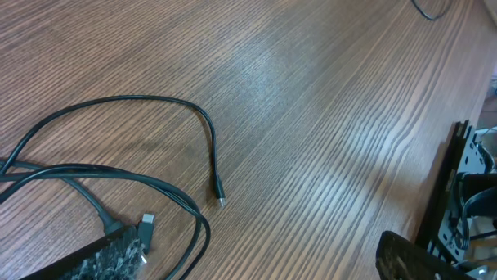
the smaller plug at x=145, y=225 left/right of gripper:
Left
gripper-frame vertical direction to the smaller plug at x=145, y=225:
Down
